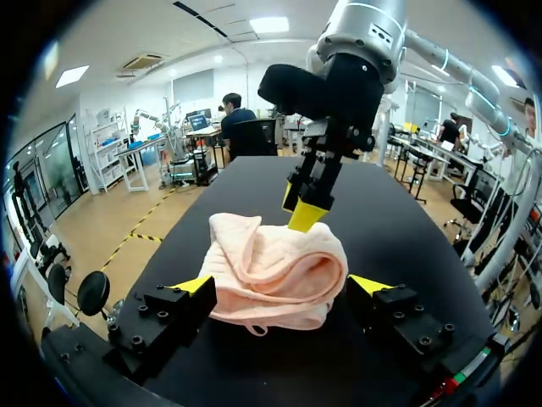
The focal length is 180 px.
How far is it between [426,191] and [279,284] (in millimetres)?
3150

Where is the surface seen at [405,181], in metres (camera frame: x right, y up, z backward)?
(1.943, 0.446, -2.234)

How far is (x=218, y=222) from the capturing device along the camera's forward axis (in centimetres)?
26.1

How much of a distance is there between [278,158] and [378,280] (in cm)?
63.6

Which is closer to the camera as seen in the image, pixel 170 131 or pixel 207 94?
pixel 170 131

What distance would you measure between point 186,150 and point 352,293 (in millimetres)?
2879

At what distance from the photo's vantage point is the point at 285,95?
0.126 m

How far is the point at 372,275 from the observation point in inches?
10.04

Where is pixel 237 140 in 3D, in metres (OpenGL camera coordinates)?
(-0.402, 0.686, -1.643)

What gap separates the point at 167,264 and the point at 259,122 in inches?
62.68

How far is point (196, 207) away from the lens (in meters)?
0.429

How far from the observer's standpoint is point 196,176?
2231 millimetres

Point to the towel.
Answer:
(275, 271)

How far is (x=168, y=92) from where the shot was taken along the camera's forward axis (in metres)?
3.480

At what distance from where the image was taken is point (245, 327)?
0.627 ft

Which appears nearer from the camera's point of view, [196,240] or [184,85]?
[196,240]

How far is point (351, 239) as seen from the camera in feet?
1.083

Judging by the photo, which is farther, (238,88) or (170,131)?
(238,88)
